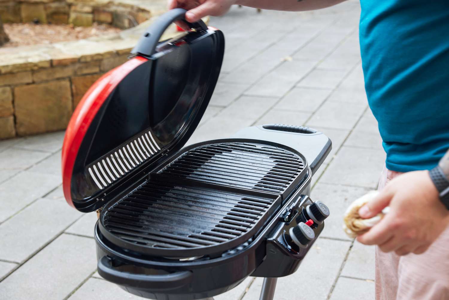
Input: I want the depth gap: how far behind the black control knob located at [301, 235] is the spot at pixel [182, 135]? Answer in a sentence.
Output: The additional distance from the camera to the spot at pixel [182, 135], beyond the black control knob located at [301, 235], is 0.29 meters.
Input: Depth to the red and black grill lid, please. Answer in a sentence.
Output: By my estimate, the red and black grill lid is 1.43 meters from the camera.
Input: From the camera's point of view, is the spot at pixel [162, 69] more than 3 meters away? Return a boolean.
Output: false
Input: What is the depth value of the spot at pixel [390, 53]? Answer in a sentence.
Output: By my estimate, the spot at pixel [390, 53] is 1.31 meters from the camera.
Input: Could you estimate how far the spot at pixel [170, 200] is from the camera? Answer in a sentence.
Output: The z-distance from the camera to the spot at pixel [170, 200] is 1.37 meters.
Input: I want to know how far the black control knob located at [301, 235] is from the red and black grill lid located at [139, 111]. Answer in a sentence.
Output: The distance of the black control knob located at [301, 235] from the red and black grill lid located at [139, 111] is about 0.39 meters.
